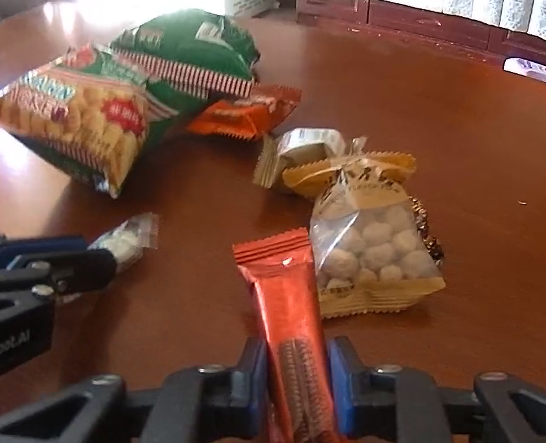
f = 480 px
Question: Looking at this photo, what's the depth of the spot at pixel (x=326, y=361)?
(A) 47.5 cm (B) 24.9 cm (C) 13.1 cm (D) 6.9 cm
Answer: (C) 13.1 cm

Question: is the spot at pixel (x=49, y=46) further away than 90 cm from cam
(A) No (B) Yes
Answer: (A) No

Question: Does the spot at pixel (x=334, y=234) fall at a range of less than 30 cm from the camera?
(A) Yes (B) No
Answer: (A) Yes

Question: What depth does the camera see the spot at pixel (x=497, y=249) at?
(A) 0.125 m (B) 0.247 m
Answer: (B) 0.247 m

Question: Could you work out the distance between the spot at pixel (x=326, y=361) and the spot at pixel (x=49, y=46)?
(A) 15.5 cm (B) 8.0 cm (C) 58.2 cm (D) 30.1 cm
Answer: (C) 58.2 cm

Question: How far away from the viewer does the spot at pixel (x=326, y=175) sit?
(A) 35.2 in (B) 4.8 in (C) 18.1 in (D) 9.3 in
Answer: (D) 9.3 in

